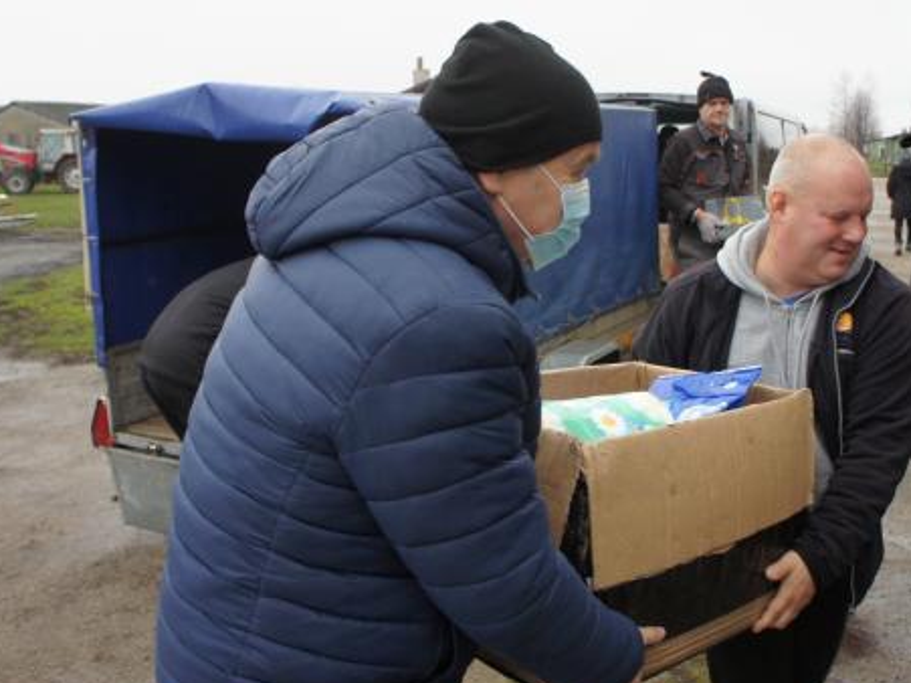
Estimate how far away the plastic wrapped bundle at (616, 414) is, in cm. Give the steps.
Edge pixels: (541, 424), (670, 411)
True size ≈ 24.8 cm
Apparent size = sqrt((670 - 541)^2 + (424 - 411)^2) = 130 px
Focal length ≈ 980 px
Depth = focal length * true size / apparent size = 980 * 24.8 / 130 = 187.0 cm
